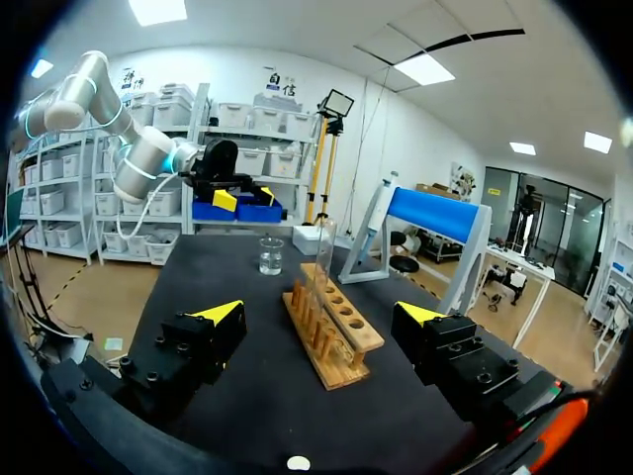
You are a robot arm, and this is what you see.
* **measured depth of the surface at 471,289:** 0.321 m
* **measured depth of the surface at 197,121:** 1.404 m
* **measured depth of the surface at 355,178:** 2.787 m
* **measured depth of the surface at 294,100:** 2.159 m
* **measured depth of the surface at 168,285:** 0.375 m
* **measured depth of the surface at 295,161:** 1.837 m
